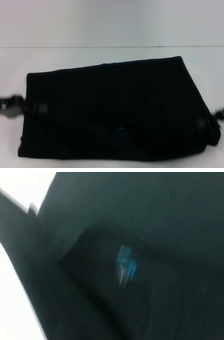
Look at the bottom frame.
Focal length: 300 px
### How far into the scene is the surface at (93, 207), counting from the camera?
0.443 metres

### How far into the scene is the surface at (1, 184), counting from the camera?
0.716 metres

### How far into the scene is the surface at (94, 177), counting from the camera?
0.468 metres

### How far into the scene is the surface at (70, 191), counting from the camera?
0.498 metres

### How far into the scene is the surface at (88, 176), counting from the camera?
0.481 metres

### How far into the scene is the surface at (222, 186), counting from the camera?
0.315 metres

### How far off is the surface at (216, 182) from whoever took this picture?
0.322 metres

